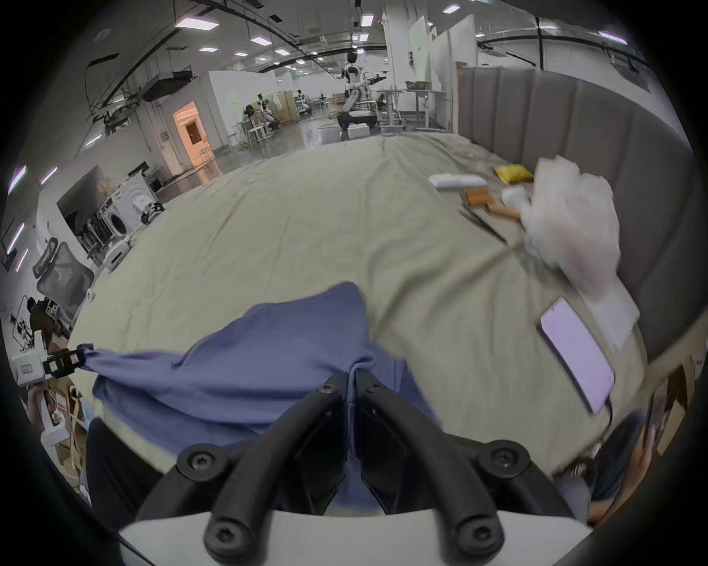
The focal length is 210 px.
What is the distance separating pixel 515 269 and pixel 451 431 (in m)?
0.244

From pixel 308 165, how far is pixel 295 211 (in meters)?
0.331

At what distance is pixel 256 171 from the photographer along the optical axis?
0.732 m

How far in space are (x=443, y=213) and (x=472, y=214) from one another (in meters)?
0.060

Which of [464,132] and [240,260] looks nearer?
[240,260]

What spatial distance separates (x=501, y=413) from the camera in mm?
152

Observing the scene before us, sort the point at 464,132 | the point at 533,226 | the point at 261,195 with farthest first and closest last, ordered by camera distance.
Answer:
the point at 464,132
the point at 261,195
the point at 533,226

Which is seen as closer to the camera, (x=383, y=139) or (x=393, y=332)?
(x=393, y=332)

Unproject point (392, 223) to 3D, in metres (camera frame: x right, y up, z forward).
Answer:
(0.067, 0.105, 0.355)

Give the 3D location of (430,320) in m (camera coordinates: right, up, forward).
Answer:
(0.089, -0.043, 0.232)

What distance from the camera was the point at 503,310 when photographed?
0.222m

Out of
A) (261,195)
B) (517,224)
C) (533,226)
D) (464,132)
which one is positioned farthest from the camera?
(464,132)

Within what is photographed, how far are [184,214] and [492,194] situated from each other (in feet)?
3.377

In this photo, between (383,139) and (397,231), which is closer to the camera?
(397,231)

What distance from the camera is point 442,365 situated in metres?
0.197

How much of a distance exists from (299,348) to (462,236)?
11.75 inches

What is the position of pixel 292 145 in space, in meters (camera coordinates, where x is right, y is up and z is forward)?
(-1.144, 2.567, 3.247)

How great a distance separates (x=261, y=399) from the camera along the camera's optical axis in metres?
0.175

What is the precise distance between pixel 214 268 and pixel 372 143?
74.7 centimetres

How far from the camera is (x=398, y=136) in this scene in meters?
0.769

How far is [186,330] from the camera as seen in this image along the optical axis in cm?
26.9

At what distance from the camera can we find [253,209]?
0.485 meters

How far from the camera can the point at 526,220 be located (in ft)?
0.978
